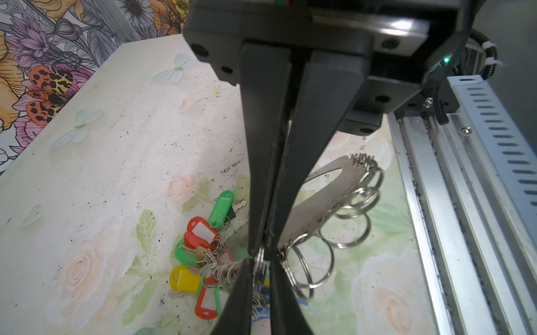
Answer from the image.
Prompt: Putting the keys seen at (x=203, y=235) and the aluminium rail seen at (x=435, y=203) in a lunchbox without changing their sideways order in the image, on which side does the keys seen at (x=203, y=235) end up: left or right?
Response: Left.

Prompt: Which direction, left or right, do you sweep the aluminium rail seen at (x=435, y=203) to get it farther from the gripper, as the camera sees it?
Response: Right.

